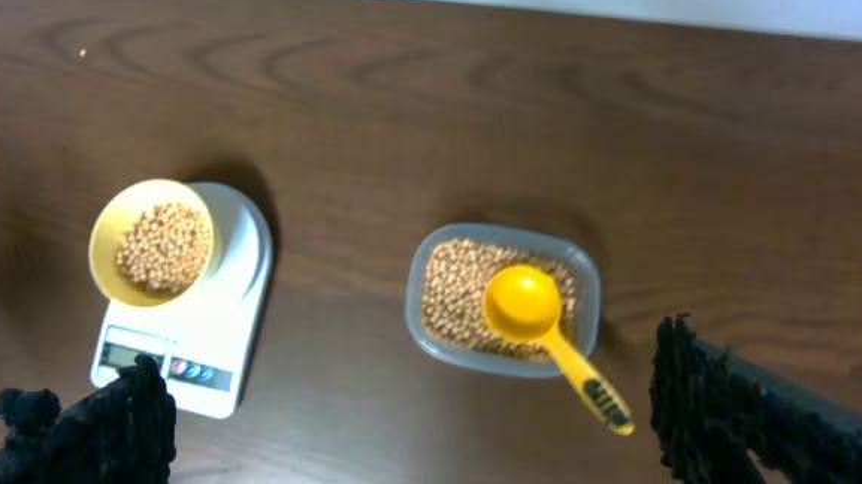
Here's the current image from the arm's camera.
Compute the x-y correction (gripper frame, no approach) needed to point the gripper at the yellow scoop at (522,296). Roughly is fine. In the tool frame, pointing the fingers straight at the yellow scoop at (522,296) calls for a shift of 11 cm right and 17 cm down.
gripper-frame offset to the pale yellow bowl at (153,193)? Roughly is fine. Move 23 cm left, 10 cm down and 35 cm forward.
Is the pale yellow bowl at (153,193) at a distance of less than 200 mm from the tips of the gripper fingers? No
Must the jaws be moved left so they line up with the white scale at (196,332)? Yes
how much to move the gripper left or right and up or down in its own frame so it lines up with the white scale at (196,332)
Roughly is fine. The sideways and vertical offset from the gripper's axis to the white scale at (196,332) is 20 cm left and 23 cm down.
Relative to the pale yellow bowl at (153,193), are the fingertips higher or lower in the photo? In the photo, the fingertips appear lower than the pale yellow bowl at (153,193).
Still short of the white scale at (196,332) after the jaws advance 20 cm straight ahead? Yes
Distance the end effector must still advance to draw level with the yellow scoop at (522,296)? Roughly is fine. Estimated 29 cm.
